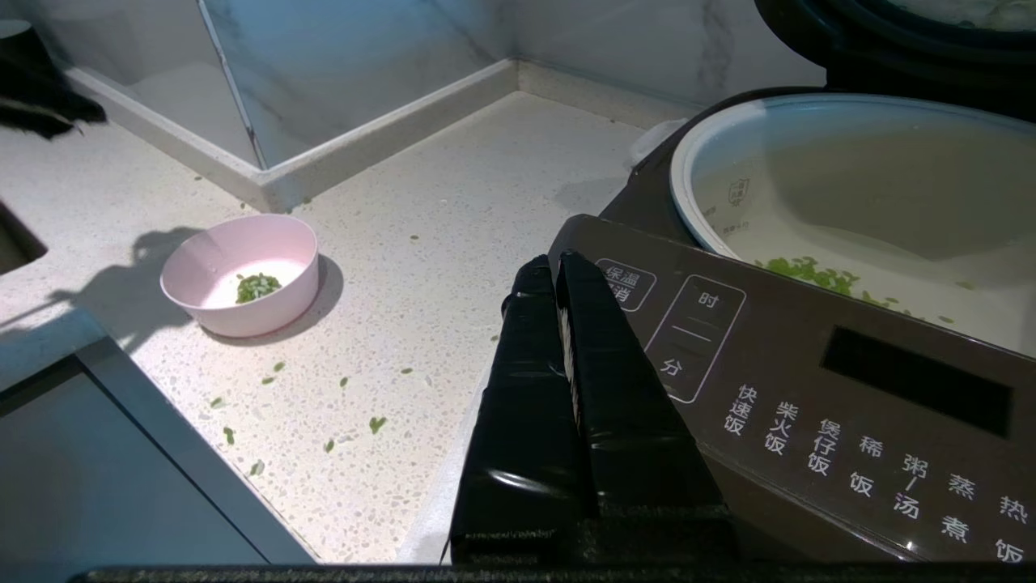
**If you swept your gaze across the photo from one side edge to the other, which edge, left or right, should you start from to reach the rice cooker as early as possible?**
right

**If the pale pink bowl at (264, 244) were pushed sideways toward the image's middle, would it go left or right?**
right

